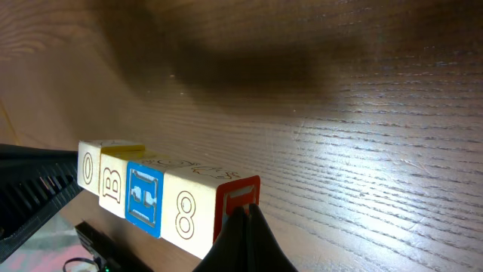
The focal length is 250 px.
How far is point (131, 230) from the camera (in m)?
0.408
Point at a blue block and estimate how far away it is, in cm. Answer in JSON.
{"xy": [145, 177], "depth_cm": 10.9}
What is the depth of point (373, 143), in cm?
13.3
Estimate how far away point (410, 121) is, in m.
0.118
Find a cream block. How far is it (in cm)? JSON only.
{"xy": [93, 148], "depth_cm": 13.7}
